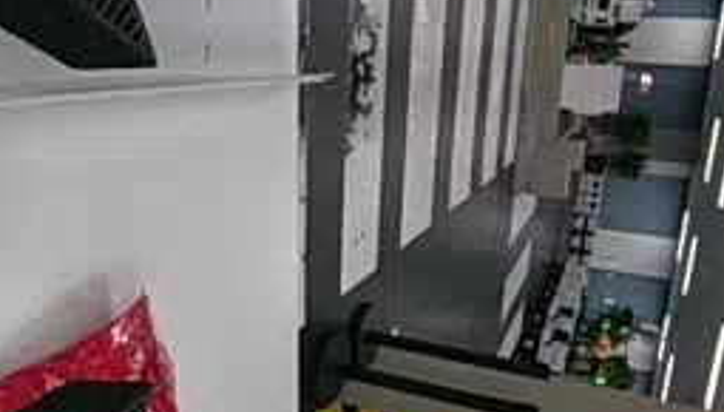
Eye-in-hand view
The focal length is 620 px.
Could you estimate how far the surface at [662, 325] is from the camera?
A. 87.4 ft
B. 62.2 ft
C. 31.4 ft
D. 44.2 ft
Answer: D
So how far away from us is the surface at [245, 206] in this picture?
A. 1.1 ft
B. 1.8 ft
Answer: B
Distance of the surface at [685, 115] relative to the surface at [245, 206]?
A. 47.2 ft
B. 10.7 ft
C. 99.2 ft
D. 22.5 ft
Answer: A
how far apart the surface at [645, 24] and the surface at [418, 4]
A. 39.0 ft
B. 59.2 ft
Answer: A
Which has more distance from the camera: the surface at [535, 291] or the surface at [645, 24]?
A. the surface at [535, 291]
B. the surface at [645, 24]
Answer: B
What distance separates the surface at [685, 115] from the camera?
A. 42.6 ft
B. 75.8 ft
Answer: A
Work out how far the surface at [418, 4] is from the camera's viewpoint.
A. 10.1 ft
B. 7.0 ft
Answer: A
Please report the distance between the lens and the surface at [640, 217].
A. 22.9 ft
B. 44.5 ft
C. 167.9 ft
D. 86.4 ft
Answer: B
